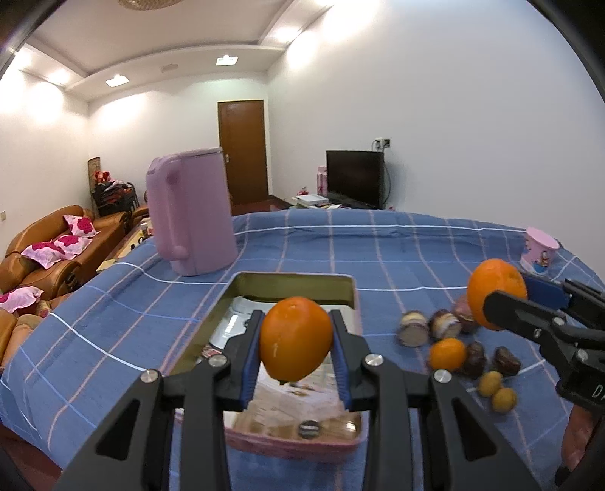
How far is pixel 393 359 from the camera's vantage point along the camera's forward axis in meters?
0.20

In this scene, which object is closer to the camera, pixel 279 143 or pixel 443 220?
pixel 443 220

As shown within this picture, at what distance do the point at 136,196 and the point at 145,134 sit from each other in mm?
1148

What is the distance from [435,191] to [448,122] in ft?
1.56

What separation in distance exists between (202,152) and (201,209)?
3.76 inches

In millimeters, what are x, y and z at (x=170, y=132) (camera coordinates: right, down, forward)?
(-2231, -2243, 3215)

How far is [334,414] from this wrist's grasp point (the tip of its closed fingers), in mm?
103

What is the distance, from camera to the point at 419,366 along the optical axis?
190 mm

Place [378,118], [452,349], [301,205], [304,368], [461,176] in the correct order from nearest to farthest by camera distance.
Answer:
[304,368], [452,349], [461,176], [378,118], [301,205]

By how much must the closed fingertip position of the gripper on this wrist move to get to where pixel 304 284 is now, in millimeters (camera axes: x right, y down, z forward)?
(10, -1, 156)

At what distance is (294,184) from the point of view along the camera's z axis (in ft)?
11.26

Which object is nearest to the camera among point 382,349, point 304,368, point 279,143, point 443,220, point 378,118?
point 304,368

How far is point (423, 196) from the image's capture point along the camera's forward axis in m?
1.37

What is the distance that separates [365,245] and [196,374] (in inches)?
16.08

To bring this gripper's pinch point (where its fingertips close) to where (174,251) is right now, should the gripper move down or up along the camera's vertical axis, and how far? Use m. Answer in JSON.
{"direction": "up", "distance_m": 0.045}

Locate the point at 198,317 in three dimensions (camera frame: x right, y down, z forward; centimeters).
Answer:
(-12.7, 7.7, 27.4)

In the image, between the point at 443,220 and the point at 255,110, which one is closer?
the point at 443,220

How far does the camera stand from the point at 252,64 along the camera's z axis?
118.93 inches

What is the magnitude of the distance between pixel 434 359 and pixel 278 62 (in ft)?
14.37

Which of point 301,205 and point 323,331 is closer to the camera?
point 323,331

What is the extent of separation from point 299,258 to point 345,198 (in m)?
1.75

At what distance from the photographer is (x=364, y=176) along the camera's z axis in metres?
1.69

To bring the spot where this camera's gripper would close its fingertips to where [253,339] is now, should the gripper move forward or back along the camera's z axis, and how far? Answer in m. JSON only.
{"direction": "back", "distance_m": 0.039}

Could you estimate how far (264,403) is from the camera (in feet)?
0.56

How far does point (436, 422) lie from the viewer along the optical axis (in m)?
0.05

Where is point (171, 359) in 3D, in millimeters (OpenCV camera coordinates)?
(-137, 111, 209)

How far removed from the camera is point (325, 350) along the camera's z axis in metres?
0.10
